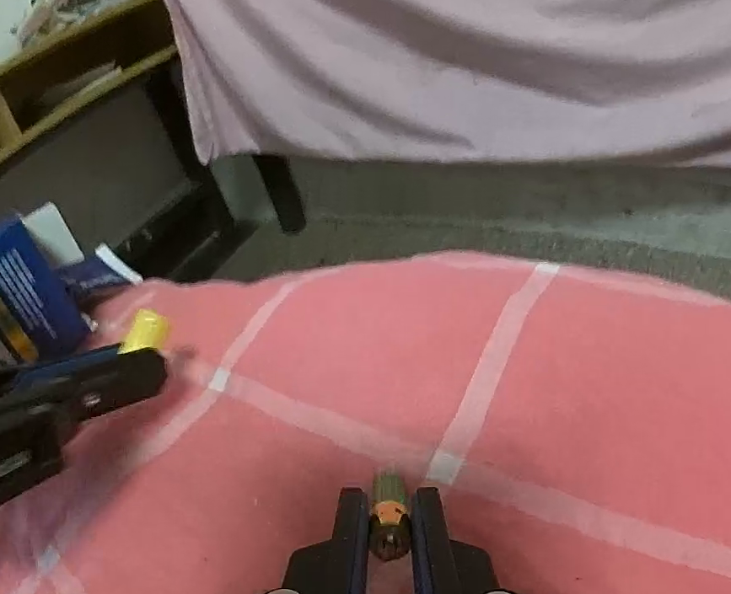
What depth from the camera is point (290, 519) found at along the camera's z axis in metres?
0.140

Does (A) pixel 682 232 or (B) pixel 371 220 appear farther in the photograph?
(B) pixel 371 220

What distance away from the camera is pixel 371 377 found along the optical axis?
178 mm

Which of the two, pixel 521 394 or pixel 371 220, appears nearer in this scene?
pixel 521 394

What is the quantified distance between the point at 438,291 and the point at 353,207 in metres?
1.088

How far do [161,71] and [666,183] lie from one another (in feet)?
3.294

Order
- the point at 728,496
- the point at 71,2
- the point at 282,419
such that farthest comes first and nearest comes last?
the point at 71,2 → the point at 282,419 → the point at 728,496

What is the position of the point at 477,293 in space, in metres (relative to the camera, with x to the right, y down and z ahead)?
(0.043, -0.002, 0.196)

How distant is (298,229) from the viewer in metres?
1.374

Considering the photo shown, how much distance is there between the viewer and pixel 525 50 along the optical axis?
726mm

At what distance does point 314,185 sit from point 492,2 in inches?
26.88

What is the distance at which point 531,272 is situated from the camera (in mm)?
198

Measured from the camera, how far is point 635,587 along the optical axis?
0.097 metres

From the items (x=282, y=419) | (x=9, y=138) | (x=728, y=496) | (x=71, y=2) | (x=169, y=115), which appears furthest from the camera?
(x=169, y=115)

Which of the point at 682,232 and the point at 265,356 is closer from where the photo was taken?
the point at 265,356

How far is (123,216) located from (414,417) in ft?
4.206

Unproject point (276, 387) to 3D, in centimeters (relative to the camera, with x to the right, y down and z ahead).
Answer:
(-3.3, 3.3, 18.7)

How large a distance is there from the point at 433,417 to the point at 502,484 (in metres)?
0.033

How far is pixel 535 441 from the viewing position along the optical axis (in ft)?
0.459

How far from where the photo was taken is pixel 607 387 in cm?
14.6

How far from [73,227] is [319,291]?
45.00 inches

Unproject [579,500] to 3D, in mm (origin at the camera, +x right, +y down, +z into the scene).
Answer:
(57, 53, 121)

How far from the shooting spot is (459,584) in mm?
76
